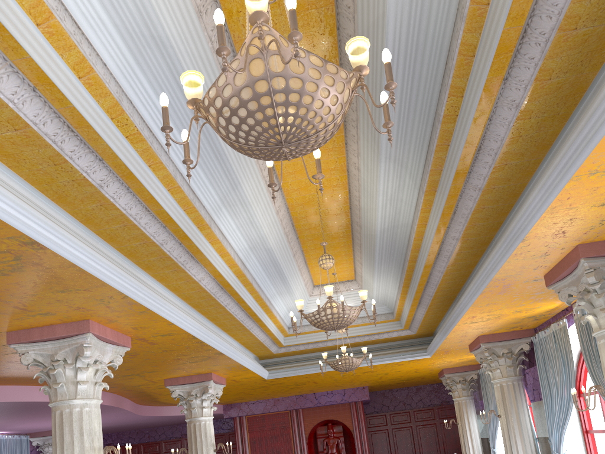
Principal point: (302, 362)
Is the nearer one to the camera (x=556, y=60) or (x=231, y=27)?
(x=556, y=60)

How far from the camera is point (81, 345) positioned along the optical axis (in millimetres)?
5945

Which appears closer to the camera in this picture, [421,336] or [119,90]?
[119,90]

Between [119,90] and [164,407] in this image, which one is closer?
[119,90]

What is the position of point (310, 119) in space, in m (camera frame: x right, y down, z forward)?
(0.04, -1.08, 2.23)

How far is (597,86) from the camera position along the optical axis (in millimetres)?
3627

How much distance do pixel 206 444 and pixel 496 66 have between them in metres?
8.77

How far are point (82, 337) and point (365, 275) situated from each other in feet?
18.6

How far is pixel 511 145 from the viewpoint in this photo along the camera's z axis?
4.30m

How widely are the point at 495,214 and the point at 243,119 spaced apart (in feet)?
14.0

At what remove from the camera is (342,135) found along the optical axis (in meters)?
5.80

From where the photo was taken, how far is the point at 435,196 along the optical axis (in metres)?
5.69

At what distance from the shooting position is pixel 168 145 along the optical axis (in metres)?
2.26

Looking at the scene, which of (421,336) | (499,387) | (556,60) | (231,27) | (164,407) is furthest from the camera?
(164,407)

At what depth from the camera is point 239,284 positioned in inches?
306

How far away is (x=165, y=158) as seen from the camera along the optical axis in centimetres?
455

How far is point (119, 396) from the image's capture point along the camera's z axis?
39.9ft

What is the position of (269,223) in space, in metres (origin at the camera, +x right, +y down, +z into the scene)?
(-0.45, -1.93, 6.99)

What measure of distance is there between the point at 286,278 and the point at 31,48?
20.1 feet

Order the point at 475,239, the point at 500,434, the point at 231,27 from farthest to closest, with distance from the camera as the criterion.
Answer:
the point at 500,434, the point at 475,239, the point at 231,27

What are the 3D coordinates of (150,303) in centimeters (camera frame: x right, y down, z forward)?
(-171, -67, 571)

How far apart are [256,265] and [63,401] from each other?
3478 mm

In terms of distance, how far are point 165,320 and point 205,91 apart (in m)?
2.81
